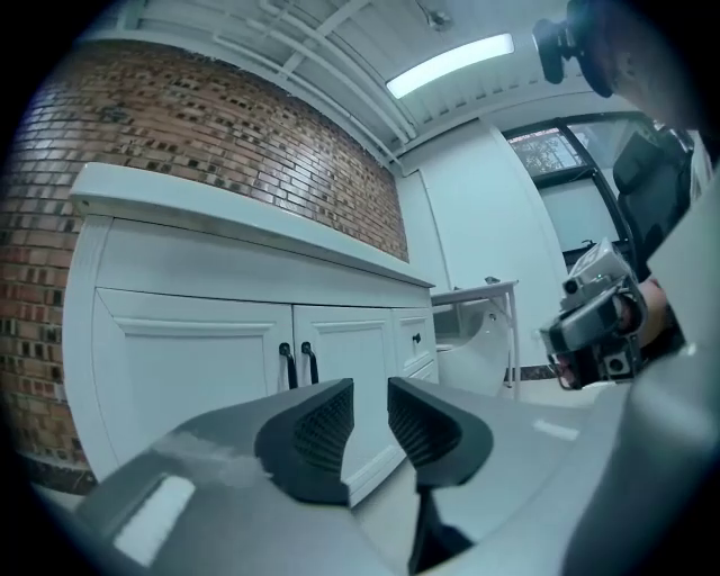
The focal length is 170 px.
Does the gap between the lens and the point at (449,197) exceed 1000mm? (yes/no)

Yes.

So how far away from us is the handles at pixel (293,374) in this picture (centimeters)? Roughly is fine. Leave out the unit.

23

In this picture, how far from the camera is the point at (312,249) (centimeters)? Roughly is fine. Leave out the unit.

31

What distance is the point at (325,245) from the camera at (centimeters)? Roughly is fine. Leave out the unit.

31

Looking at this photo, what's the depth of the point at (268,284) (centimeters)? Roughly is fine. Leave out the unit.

24

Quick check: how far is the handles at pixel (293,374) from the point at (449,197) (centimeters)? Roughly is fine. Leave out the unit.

229

